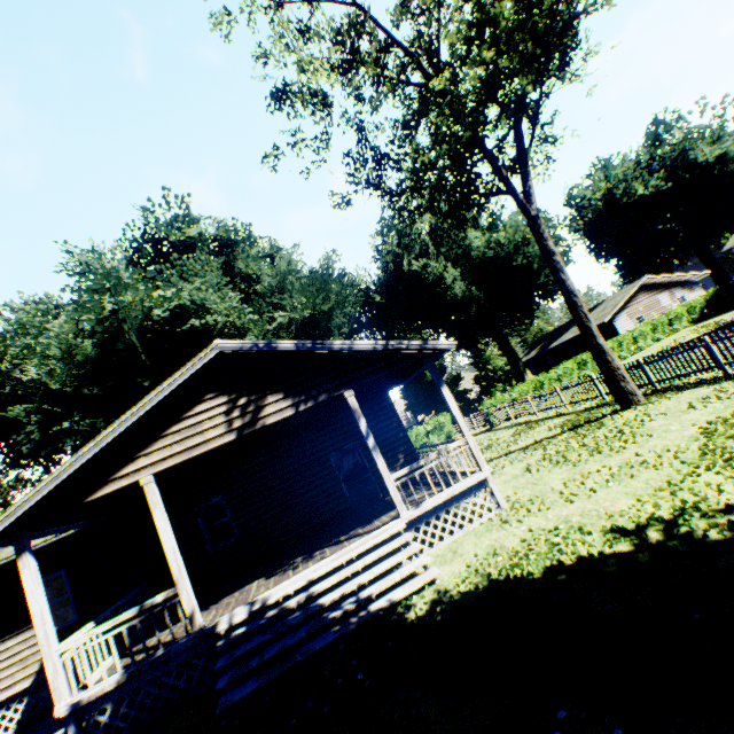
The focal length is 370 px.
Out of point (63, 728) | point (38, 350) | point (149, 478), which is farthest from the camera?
point (38, 350)

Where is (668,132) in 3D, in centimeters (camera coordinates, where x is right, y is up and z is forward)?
(3353, 2612, 4088)

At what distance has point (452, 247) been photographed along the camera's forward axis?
37250 millimetres

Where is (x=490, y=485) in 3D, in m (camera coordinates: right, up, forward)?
(3.23, -3.11, 9.62)

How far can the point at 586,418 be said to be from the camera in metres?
15.5

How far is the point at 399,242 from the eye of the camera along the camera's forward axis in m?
41.0

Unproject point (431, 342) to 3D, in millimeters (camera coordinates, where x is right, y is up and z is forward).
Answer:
(1726, 657, 9773)

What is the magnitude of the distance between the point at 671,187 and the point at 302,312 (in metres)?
45.3

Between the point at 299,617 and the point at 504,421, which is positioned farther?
the point at 504,421

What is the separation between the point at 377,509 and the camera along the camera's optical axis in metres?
11.7

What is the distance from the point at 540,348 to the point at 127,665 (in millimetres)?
50866

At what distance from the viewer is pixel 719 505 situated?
5.55 m

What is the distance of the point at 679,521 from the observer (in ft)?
18.4

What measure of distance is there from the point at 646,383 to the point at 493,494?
9.92 meters

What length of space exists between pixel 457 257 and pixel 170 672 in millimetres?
38786

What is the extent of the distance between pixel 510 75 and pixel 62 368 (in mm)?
25968

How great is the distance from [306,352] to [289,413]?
166cm

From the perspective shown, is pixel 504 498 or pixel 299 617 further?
pixel 504 498

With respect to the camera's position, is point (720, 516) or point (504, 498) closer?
point (720, 516)

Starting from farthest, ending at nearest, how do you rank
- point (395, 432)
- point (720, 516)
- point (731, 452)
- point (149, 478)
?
point (395, 432) > point (149, 478) > point (731, 452) > point (720, 516)

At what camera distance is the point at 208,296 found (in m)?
21.1

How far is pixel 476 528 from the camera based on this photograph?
9.20 m

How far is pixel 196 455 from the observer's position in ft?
28.3
